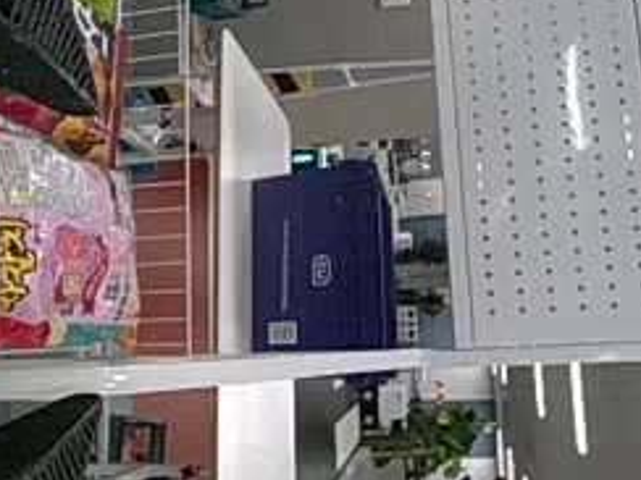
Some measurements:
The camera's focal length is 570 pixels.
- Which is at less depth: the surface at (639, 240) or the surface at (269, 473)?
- The surface at (639, 240)
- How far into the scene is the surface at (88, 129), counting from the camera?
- Around 0.50m
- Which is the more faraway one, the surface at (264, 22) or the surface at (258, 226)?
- The surface at (264, 22)
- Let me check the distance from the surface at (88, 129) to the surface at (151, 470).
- Around 1.32m
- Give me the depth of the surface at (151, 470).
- Around 1.56m
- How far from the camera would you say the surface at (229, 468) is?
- Around 1.15m
